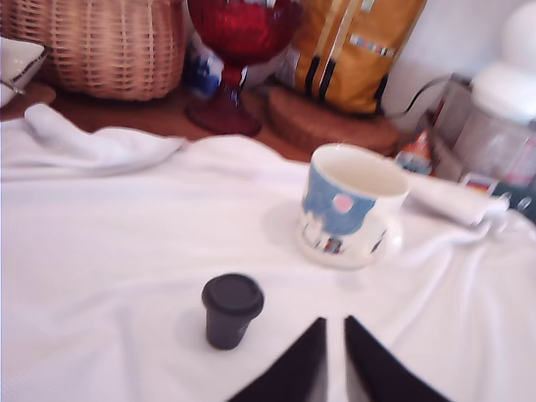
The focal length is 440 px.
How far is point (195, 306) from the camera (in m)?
0.302
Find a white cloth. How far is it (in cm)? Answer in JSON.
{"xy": [117, 239], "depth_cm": 33.1}
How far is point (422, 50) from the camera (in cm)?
66.9
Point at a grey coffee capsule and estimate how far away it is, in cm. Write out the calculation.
Location: (231, 309)
Edges: (229, 273), (238, 344)
Apparent size = √((238 - 229)² + (344 - 273)²) = 72 px
Real size ≈ 4.5 cm
Depth = focal length · real size / apparent size = 440 · 4.5 / 72 = 27.5 cm
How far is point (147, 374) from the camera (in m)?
0.254
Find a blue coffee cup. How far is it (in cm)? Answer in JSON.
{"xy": [348, 204], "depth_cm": 32.9}
